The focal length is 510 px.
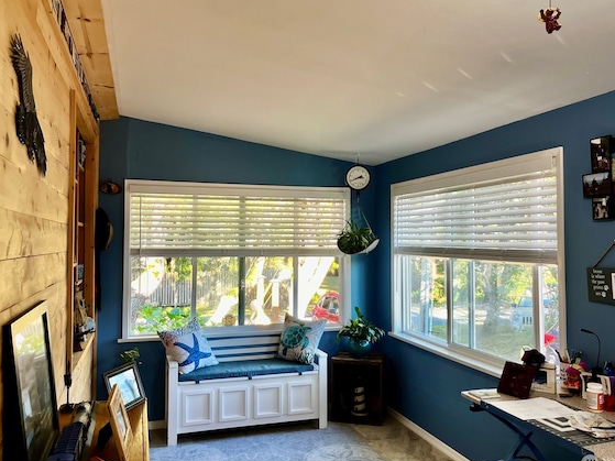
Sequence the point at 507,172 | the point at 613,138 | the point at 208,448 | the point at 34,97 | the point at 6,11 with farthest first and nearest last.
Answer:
the point at 208,448 → the point at 507,172 → the point at 613,138 → the point at 34,97 → the point at 6,11

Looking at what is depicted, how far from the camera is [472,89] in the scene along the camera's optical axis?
2.74 metres

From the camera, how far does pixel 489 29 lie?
2.03 metres

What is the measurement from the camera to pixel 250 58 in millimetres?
2671

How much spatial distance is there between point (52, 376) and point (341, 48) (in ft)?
5.96

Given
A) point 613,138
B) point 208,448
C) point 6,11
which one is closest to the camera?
point 6,11

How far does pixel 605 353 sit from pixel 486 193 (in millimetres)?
1271

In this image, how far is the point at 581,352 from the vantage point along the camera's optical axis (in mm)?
2733

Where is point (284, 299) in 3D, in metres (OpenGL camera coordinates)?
(-0.22, -0.65, -4.86)

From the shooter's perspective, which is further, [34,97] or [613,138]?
[613,138]

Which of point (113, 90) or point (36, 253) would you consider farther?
point (113, 90)

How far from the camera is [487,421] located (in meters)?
3.39

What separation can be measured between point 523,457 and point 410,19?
2.39 meters

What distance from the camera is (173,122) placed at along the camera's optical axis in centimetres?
439

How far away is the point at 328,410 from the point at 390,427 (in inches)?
21.6

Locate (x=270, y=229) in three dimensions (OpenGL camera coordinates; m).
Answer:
(-0.35, 0.01, -4.78)

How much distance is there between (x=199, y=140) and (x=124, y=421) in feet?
9.81

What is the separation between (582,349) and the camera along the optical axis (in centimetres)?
274

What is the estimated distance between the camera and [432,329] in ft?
14.0

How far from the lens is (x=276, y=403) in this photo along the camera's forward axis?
4.30 m

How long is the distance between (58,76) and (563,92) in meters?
2.48

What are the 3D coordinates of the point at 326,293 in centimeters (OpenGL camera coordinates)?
(18, -60, -497)

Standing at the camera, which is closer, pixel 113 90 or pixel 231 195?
pixel 113 90
